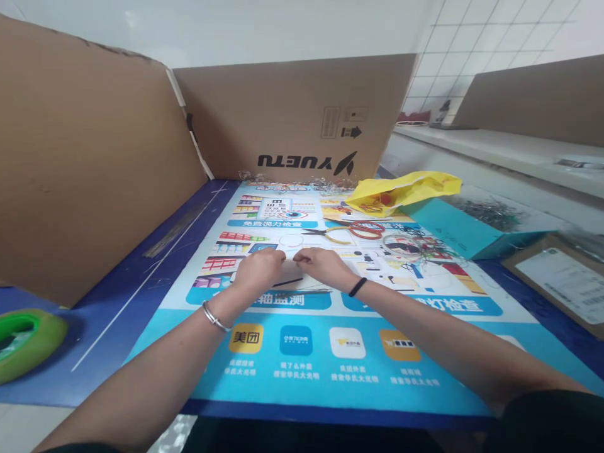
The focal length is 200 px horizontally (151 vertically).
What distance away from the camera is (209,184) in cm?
80.2

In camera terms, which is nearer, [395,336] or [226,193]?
[395,336]

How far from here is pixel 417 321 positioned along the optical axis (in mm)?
266

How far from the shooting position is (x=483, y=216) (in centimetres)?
49.6

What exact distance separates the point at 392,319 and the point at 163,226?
22.89 inches

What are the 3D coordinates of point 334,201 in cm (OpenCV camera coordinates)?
(10.6, -11.0, 67.7)

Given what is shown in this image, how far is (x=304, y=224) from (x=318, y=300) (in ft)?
0.883

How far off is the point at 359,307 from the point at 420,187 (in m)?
0.418

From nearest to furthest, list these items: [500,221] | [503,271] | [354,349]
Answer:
1. [354,349]
2. [503,271]
3. [500,221]

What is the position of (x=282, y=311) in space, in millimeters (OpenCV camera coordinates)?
(-34, 185, 325)

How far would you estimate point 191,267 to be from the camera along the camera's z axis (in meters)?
0.395

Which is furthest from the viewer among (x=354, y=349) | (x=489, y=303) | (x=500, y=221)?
(x=500, y=221)

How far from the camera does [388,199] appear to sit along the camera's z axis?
65.8 centimetres

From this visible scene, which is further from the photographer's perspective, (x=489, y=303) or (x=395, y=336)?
(x=489, y=303)

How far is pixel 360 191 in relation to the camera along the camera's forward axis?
60.7cm

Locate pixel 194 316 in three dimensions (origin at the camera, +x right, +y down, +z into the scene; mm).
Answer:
(-144, 159, 253)

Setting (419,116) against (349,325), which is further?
(419,116)

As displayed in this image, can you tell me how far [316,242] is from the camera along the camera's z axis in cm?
48.0

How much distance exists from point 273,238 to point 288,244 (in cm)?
4.5

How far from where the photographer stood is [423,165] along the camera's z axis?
91.5 cm

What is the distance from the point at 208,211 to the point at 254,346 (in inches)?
19.28

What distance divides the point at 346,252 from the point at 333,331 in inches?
8.21

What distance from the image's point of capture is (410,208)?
0.609 m
